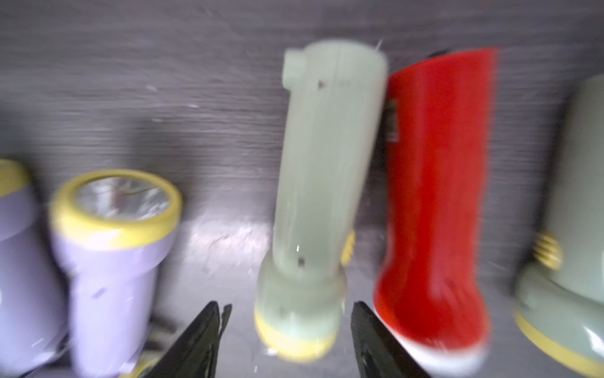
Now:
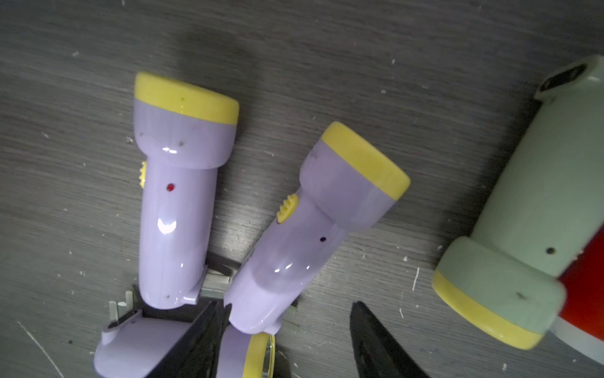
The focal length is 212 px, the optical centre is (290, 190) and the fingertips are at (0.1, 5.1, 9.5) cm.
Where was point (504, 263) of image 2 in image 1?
[272, 279]
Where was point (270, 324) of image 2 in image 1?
[125, 364]
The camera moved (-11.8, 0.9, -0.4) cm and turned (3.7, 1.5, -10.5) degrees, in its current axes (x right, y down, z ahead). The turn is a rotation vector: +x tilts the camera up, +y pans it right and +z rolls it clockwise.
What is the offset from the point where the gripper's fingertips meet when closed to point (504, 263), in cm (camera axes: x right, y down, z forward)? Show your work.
In image 1: (272, 279)
Lens distortion: small
Without the rotation = (272, 279) rotated by (-3.7, -1.5, 10.5) degrees = (248, 290)
Shift in x = 248 − 504 = -256 px
Pixels from centre = 248 − 290 = -42 px
Depth = (focal length × move right − pixels from centre × move ahead) / shift = (212 × (-11.8) − (-42) × (-0.4)) / (-256) = (-2501.6 − 16.8) / (-256) = -2518.4 / (-256) = 9.8 cm
Right of the camera ≈ 10.0 cm
Down from the camera ≈ 3.2 cm
Offset = (right, down, depth) − fingertips = (10.0, 3.2, 9.8) − (0.1, 5.1, 9.5) = (9.9, -1.9, 0.3) cm
Between the fingers? no
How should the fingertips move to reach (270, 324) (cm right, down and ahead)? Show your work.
In image 1: (125, 364)
Lens distortion: small
Without the rotation = (125, 364) rotated by (-3.7, -1.5, 10.5) degrees = (74, 356)
Shift in x = 74 − 270 = -196 px
Pixels from centre = 74 − 290 = -216 px
Depth = (focal length × move right − pixels from centre × move ahead) / shift = (212 × (-11.8) − (-216) × (-0.4)) / (-196) = (-2501.6 − 86.4) / (-196) = -2588 / (-196) = 13.2 cm
Right of the camera ≈ -1.3 cm
Down from the camera ≈ 7.8 cm
Offset = (right, down, depth) − fingertips = (-1.3, 7.8, 13.2) − (0.1, 5.1, 9.5) = (-1.4, 2.7, 3.7) cm
Between the fingers? no
